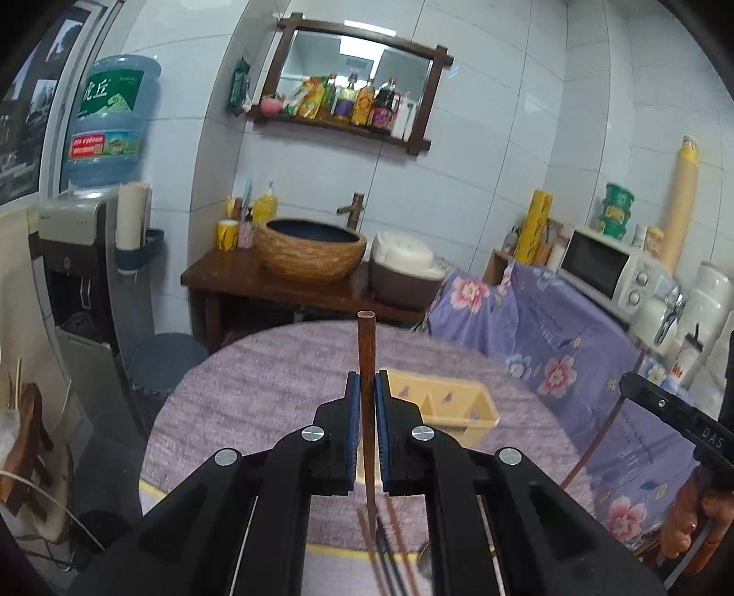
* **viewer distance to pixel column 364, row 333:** 11.2 centimeters
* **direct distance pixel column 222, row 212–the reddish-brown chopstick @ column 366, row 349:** 111.8 centimeters
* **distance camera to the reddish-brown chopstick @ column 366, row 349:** 11.3 centimeters
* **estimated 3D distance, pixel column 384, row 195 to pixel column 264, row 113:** 62.5 centimeters
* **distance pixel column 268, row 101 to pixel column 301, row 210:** 50.3 centimeters
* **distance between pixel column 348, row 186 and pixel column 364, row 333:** 114.0 centimeters
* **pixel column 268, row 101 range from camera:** 81.8 centimeters
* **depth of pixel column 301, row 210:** 113.7 centimeters
